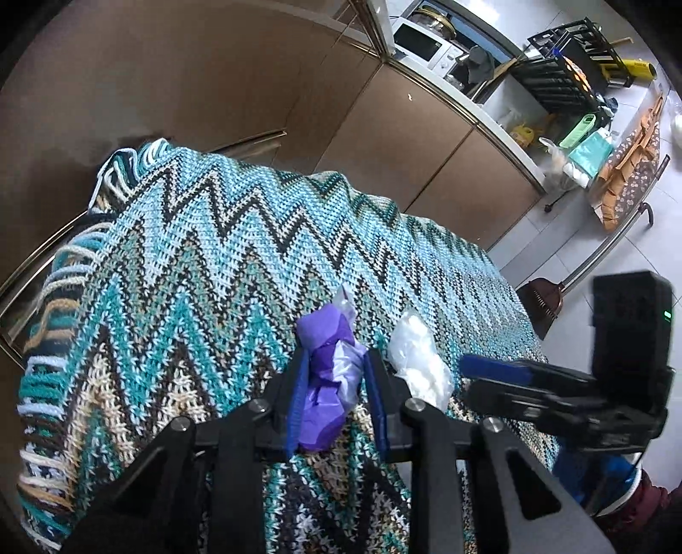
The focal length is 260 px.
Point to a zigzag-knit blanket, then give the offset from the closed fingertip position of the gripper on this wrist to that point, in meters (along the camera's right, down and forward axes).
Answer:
(205, 273), offset (-0.073, -0.042, 0.001)

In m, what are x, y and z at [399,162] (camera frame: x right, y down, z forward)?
(0.260, -0.529, 1.003)

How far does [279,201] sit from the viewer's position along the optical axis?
0.208 m

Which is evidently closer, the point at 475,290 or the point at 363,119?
the point at 475,290

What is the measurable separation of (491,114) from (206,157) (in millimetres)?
1674

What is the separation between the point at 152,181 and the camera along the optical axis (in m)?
0.143

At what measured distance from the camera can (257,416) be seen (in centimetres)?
6.9

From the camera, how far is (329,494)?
0.299ft

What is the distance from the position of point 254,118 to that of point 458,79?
135.2 cm

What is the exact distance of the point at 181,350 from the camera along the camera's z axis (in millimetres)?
99

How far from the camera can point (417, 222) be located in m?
0.342

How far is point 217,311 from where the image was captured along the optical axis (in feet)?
0.402

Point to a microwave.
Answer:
(426, 43)

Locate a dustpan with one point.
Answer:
(544, 298)

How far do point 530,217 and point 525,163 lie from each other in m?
0.253

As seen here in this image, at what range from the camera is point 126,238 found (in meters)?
0.110

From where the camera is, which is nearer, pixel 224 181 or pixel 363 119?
pixel 224 181

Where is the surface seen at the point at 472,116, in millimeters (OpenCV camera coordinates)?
(542, -685, 786)

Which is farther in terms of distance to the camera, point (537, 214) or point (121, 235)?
point (537, 214)

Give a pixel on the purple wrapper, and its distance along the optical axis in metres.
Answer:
(326, 384), 0.104 metres

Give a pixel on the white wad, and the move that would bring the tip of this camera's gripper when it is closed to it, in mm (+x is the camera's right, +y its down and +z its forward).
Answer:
[420,367], offset (44, 7, -2)

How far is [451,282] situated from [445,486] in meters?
0.276

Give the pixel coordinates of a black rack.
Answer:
[563, 68]
